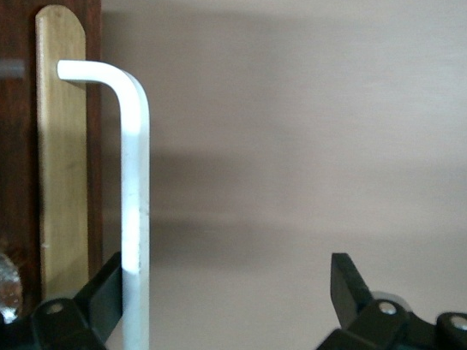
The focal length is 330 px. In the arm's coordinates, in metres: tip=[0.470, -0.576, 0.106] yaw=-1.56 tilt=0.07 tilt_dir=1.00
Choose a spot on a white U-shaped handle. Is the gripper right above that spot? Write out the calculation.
White U-shaped handle: pixel (72, 71)
Spot straight below the gripper: (251, 215)
Gap right in the image ≈ -0.059 m
Gap up in the image ≈ 0.096 m
Image right, in the arm's axes = (cos(yaw), sin(yaw)) = (cos(-1.56), sin(-1.56)) = (0.011, -1.000)
Image up, in the arm's axes = (-sin(yaw), cos(yaw)) = (1.000, 0.011)
Move = gap right · image right + gap up · image up = -0.059 · (0.011, -1.000) + 0.096 · (1.000, 0.011) = (0.095, 0.060) m
Target = tip + move = (0.470, -0.576) + (0.095, 0.060) = (0.565, -0.516) m
Length of the move = √(0.095² + 0.060²) = 0.112 m
Lined up (within 0.02 m)? 0.112 ≥ 0.02, so no
